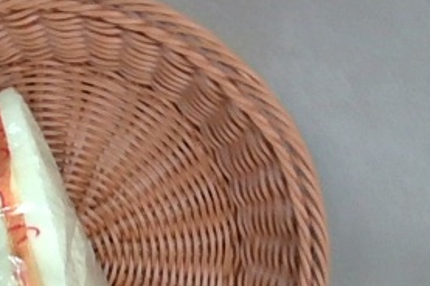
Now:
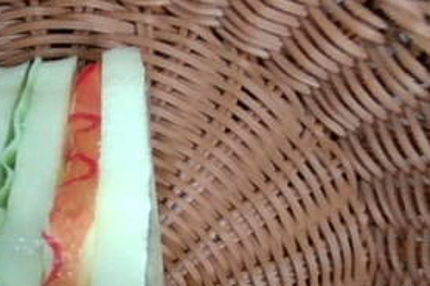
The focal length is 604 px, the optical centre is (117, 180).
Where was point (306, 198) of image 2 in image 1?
[146, 127]
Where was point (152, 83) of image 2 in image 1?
[30, 100]
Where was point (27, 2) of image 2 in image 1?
out of view
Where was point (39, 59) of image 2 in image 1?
out of view
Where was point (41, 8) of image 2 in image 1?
out of view
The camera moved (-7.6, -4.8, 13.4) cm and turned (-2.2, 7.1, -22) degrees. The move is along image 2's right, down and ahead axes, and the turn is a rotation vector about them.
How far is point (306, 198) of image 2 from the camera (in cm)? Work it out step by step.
Same point in image 1: (146, 127)
Lens distortion: small
Corrected for the turn = (146, 127) rotated by (2.2, -7.1, 22) degrees = (95, 105)
Shift in x = 95 - 306 = -211 px
Pixels from centre = 95 - 117 = -22 px
Depth = (focal length × move right - pixels from centre × move ahead) / shift = (604 × (-7.6) - (-22) × 13.4) / (-211) = (-4590.4 - (-294.8)) / (-211) = -4295.6 / (-211) = 20.4 cm
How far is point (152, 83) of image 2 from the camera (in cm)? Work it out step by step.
Same point in image 1: (30, 100)
Lens distortion: small
Corrected for the turn = (30, 100) rotated by (2.2, -7.1, 22) degrees = (-5, 33)
Shift in x = -5 - 152 = -157 px
Pixels from centre = -5 - 117 = -122 px
Depth = (focal length × move right - pixels from centre × move ahead) / shift = (604 × (-7.6) - (-122) × 13.4) / (-157) = (-4590.4 - (-1634.8)) / (-157) = -2955.6 / (-157) = 18.8 cm
